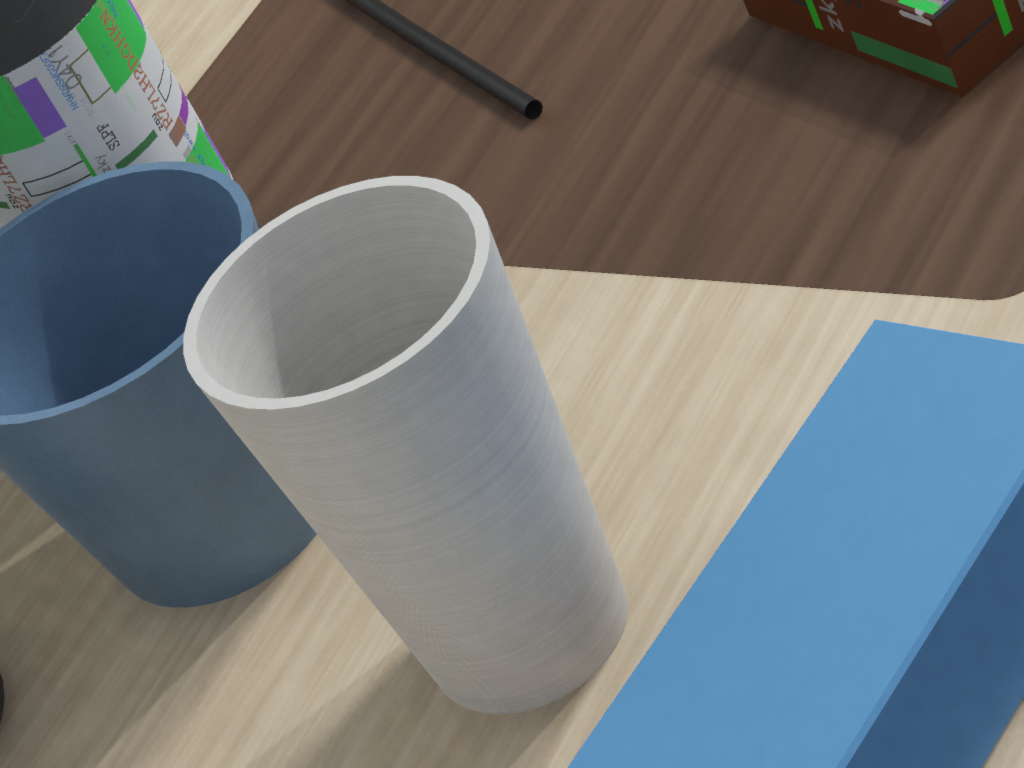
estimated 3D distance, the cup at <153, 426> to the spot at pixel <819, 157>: 20 cm
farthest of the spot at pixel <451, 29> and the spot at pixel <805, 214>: the spot at pixel <451, 29>
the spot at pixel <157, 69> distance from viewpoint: 72 cm
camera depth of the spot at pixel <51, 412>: 64 cm
